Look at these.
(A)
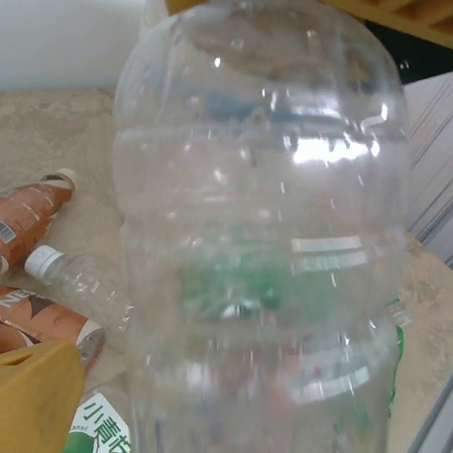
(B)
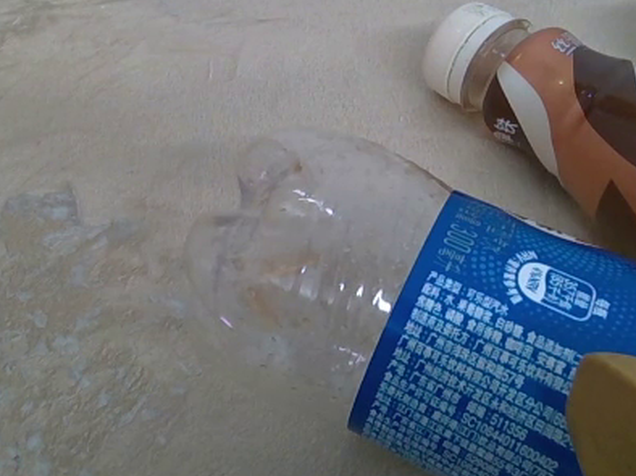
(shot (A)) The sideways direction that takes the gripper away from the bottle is right.
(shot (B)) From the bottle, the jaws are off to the left as seen in the photo.
